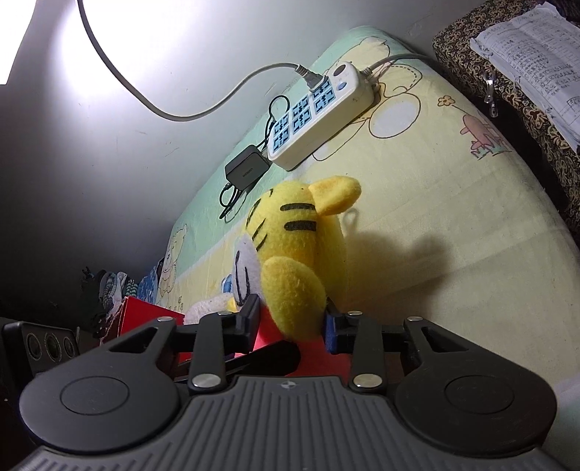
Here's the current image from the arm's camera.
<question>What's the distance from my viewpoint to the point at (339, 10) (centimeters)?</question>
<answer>38.2</answer>
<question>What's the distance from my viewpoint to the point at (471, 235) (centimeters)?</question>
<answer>15.0</answer>
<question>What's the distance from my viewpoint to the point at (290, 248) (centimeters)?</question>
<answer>12.3</answer>
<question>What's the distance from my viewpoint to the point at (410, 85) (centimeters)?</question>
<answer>24.0</answer>
